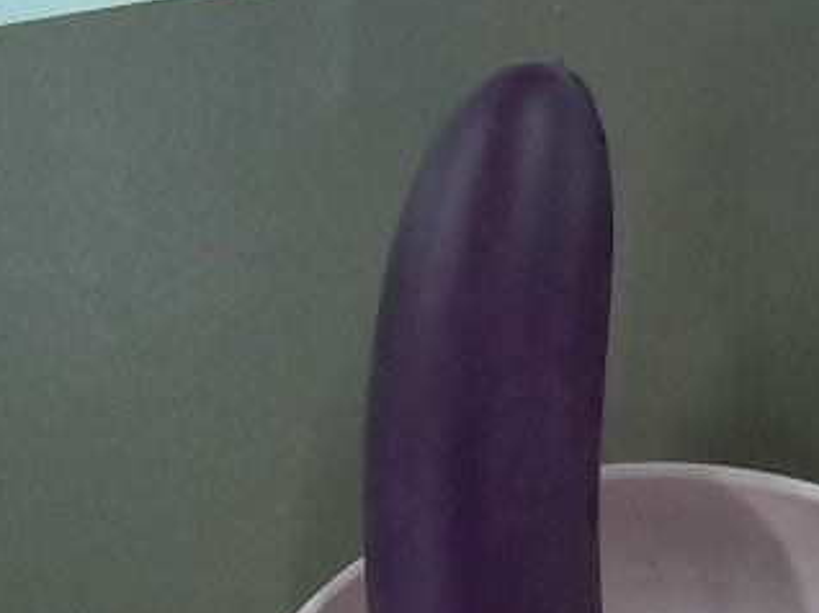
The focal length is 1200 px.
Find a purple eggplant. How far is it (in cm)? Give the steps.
Pixel: (490, 346)
Edge pixels: (366, 570), (595, 559)
Size in the image = √((595 − 366)² + (570 − 559)²) = 229 px
Actual size ≈ 3.8 cm
Depth = focal length × actual size ÷ size in the image = 1200 × 3.8 ÷ 229 = 19.9 cm
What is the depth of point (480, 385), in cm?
19.0
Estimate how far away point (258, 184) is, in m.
0.299
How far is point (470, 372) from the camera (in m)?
0.190
